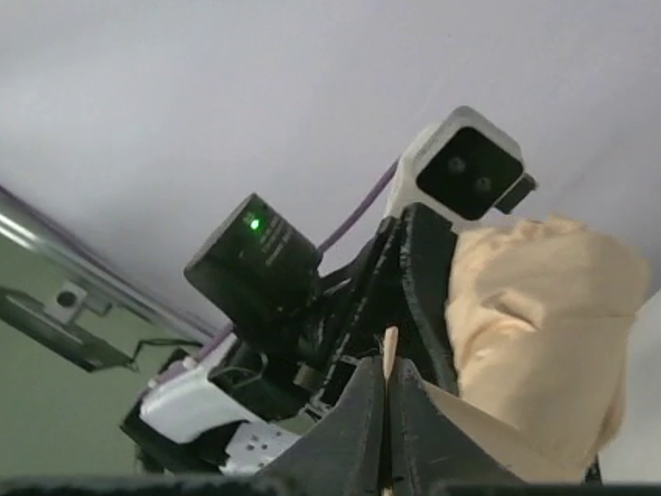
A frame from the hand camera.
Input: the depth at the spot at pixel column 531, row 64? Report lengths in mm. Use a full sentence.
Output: The camera sees the spot at pixel column 531, row 64 at a depth of 620 mm.
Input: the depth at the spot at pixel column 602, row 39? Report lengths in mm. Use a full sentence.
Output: The camera sees the spot at pixel column 602, row 39 at a depth of 592 mm.
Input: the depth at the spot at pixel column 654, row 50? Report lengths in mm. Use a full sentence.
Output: The camera sees the spot at pixel column 654, row 50 at a depth of 583 mm.
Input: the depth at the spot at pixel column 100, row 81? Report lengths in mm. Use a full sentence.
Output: The camera sees the spot at pixel column 100, row 81 at a depth of 750 mm.
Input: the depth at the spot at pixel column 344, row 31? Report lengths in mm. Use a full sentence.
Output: The camera sees the spot at pixel column 344, row 31 at a depth of 652 mm.
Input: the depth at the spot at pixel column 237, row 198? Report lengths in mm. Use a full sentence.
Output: The camera sees the spot at pixel column 237, row 198 at a depth of 772 mm.
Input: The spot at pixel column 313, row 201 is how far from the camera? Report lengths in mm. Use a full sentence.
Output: The distance between the lens and the spot at pixel column 313, row 201 is 746 mm.
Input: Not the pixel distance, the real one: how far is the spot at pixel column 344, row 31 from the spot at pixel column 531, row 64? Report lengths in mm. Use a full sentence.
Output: The Euclidean distance from the spot at pixel column 344, row 31 to the spot at pixel column 531, row 64 measures 195 mm.
